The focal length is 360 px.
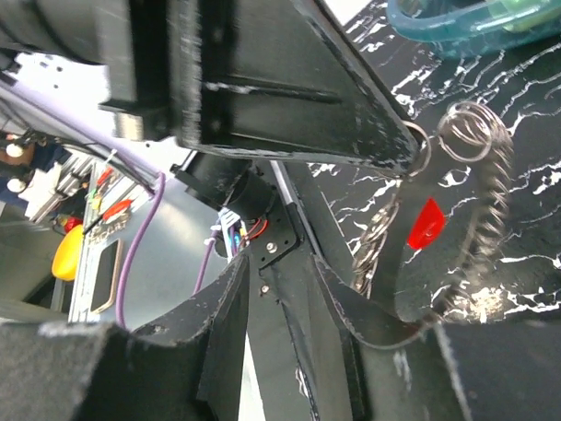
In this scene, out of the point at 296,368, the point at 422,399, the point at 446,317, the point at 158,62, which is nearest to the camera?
the point at 422,399

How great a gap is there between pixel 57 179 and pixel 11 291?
1.801m

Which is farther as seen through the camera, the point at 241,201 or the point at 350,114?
the point at 241,201

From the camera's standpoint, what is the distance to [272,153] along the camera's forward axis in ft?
0.432

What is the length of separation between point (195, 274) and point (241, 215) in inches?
5.30

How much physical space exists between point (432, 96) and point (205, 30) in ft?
1.275

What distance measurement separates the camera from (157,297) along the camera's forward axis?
1.967ft

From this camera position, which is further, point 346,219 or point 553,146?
point 346,219

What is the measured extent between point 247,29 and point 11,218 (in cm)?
299.5

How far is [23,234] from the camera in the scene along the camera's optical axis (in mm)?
2528

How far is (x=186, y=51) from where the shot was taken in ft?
0.372

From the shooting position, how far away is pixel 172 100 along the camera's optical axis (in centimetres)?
12.3

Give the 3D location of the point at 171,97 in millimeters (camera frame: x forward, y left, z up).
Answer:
(122, 37, 38)

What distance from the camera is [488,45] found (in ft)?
1.315

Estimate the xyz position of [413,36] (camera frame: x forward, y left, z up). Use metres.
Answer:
(0.391, -0.144, 0.189)

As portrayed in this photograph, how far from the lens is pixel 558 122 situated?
329 mm

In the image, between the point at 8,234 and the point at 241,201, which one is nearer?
the point at 241,201

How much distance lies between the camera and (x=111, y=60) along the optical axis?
110 millimetres

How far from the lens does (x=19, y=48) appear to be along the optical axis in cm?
14.6

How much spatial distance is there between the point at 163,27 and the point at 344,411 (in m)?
0.117

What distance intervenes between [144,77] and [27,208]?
1.399 metres

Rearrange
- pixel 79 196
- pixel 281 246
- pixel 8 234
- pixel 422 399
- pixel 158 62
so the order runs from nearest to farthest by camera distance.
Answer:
pixel 422 399 < pixel 158 62 < pixel 281 246 < pixel 79 196 < pixel 8 234

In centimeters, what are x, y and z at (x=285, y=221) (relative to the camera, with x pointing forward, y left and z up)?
(47.7, -0.6, -1.5)
